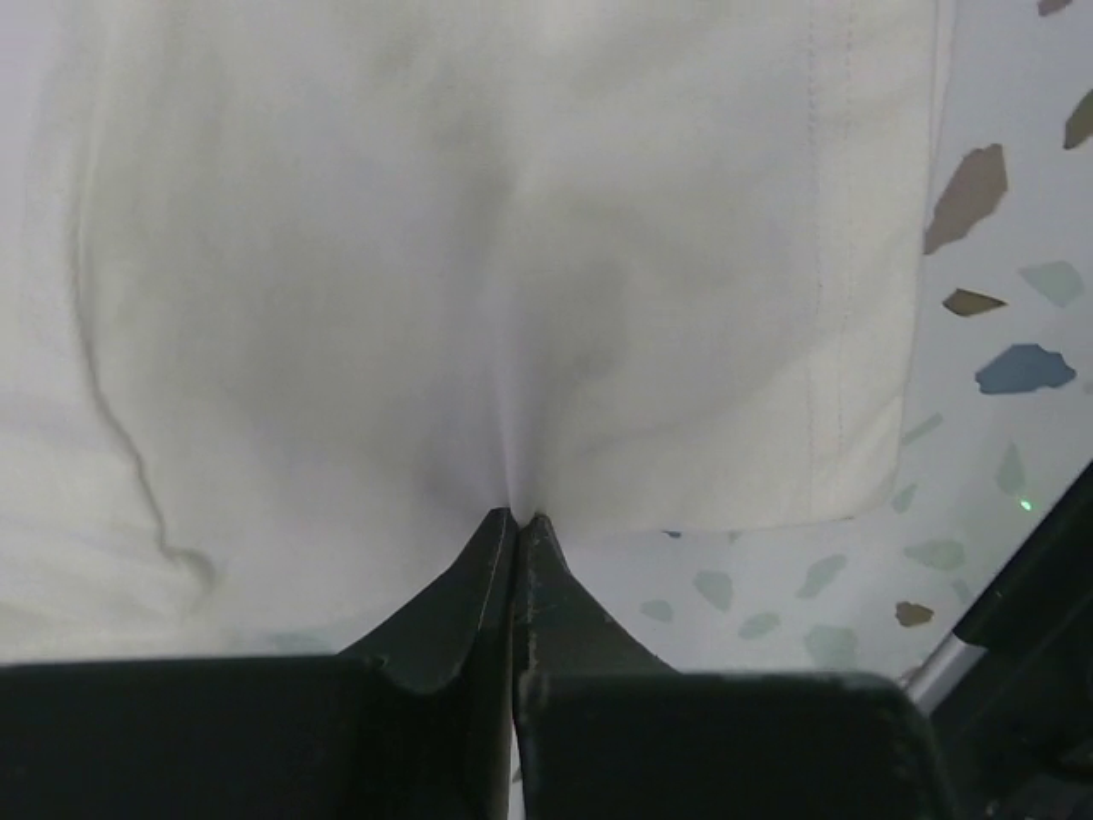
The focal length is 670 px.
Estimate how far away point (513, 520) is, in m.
0.137
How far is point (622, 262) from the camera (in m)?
0.127
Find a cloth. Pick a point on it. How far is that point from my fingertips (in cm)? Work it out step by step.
Where the fingertips would meet: at (520, 525), depth ≈ 14.8 cm
Cloth: at (412, 265), depth ≈ 12.7 cm
Forward = object depth − fingertip depth = 12.7 − 14.8 = -2.1 cm
Right of the fingertips ≈ -2.0 cm
Down from the fingertips ≈ -5.3 cm
Distance = √(forward² + right² + down²) = √((-2.1)² + (-2.0)² + (-5.3)²) = 6.0 cm
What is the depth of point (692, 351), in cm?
13.7
